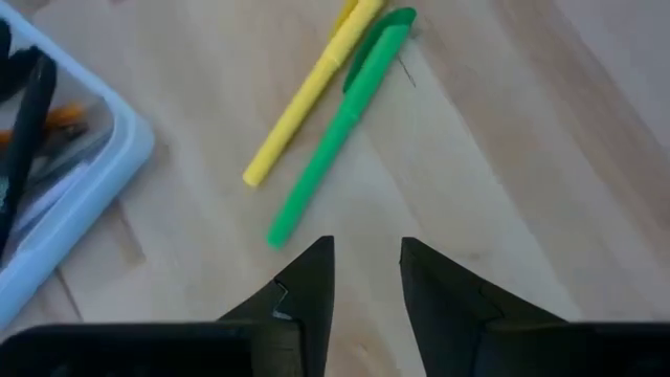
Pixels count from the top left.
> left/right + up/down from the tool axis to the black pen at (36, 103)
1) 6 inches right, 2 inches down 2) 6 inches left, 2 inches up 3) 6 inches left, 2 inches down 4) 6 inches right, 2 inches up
2
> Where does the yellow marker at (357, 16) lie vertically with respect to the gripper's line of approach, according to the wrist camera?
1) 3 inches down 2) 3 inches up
2
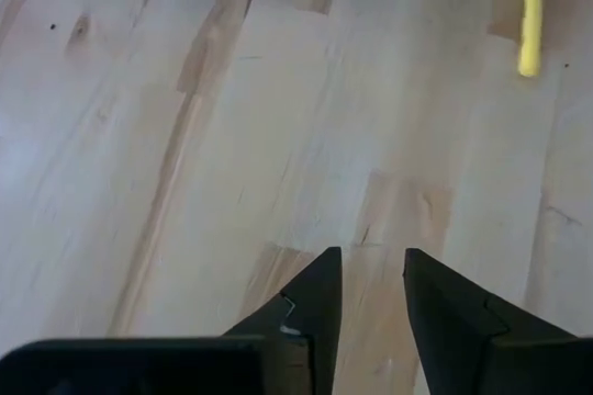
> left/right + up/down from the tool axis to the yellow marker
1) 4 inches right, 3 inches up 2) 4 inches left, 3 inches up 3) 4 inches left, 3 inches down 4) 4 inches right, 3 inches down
1
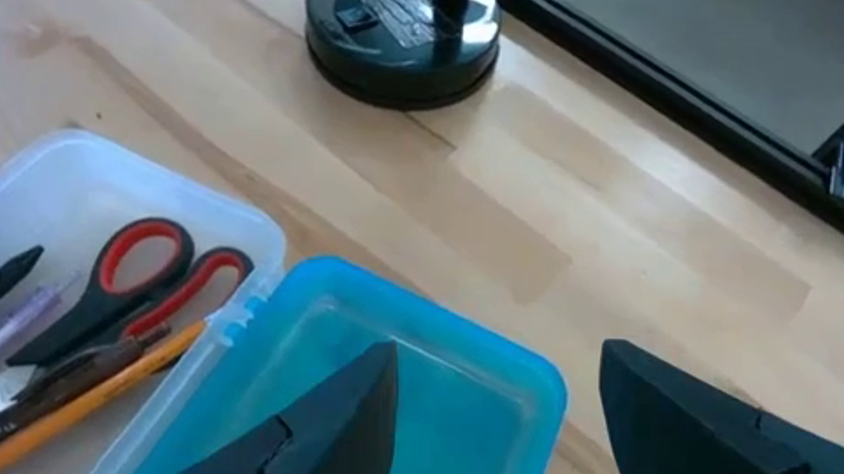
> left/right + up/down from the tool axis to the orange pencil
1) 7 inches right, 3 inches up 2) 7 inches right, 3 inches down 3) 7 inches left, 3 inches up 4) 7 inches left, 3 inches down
4
